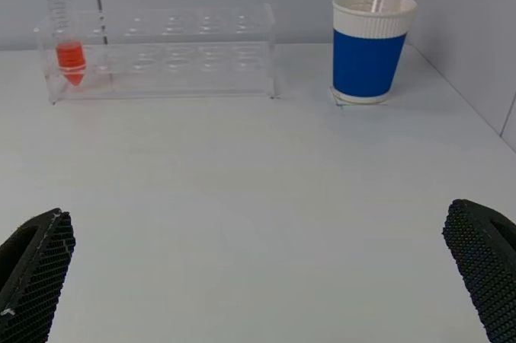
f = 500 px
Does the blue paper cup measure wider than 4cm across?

Yes

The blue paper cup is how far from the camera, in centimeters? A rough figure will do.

About 45cm.

